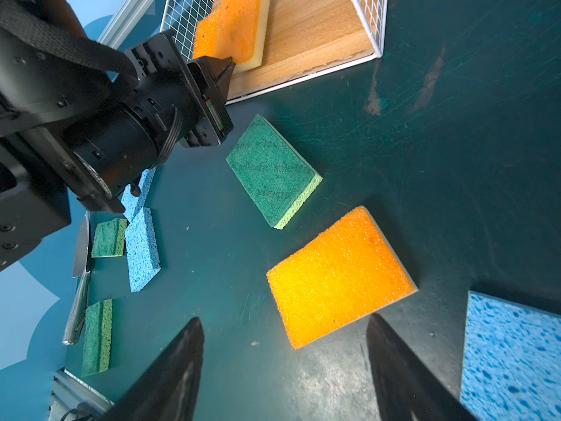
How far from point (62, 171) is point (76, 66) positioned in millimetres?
64

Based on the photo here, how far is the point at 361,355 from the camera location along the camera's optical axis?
0.663 ft

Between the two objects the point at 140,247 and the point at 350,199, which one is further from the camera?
the point at 140,247

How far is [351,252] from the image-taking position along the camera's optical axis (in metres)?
0.197

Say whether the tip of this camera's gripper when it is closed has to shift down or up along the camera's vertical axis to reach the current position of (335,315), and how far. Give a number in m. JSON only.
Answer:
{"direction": "down", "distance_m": 0.034}

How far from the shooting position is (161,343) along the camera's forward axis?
0.370 metres

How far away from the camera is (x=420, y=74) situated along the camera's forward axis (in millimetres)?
199

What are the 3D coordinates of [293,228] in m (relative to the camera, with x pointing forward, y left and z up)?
(0.256, -0.014, -0.018)

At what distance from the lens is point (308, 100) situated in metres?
0.265

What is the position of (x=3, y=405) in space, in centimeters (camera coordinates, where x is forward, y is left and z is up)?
(57.0, 64.6, -42.4)

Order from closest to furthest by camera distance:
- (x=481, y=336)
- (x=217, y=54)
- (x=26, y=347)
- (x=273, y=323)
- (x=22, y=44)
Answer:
(x=22, y=44)
(x=481, y=336)
(x=273, y=323)
(x=217, y=54)
(x=26, y=347)

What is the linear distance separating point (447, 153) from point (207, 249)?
0.292m

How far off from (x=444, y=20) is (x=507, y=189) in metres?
0.141

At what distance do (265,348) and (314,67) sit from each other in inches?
11.37

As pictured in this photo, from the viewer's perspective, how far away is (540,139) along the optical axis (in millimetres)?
153

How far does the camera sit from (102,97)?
0.156m

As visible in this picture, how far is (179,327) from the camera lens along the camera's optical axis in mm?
348

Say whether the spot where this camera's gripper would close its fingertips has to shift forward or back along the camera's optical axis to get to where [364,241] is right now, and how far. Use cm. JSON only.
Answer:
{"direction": "forward", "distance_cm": 9.4}

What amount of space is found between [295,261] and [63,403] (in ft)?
2.364

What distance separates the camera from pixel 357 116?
0.749ft

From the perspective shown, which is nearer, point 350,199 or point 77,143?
point 77,143

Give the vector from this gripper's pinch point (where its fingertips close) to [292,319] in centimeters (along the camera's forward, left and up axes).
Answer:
(12.3, -1.1, -4.6)

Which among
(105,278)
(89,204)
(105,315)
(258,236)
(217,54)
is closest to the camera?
(89,204)

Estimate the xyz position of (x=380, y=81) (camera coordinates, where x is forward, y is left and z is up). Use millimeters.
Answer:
(219, -95, 114)

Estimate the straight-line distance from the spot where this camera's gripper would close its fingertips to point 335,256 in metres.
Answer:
0.117

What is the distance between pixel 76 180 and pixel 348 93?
24.2cm

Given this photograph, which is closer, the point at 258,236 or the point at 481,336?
the point at 481,336
